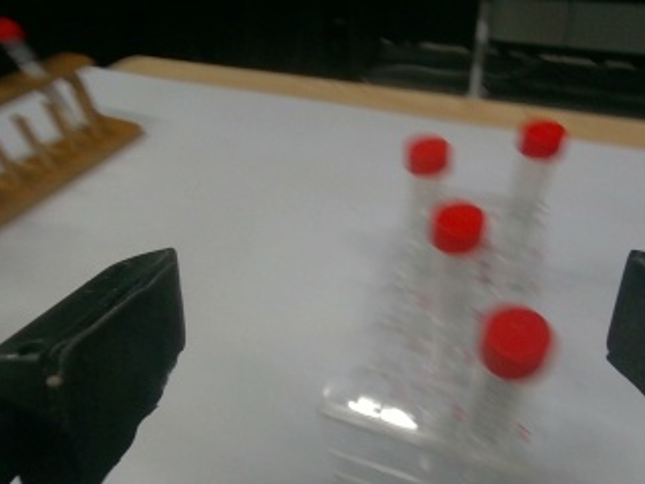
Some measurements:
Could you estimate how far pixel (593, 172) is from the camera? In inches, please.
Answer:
14.6 inches or so.
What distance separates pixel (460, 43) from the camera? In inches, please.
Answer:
Somewhere near 81.2 inches.
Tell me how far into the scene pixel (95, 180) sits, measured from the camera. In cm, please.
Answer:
Its depth is about 44.5 centimetres.
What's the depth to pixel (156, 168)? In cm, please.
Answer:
Somewhere near 44.9 centimetres.
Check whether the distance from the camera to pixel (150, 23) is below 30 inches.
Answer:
no
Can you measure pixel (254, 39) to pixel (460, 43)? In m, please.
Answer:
It's about 1.052 metres.
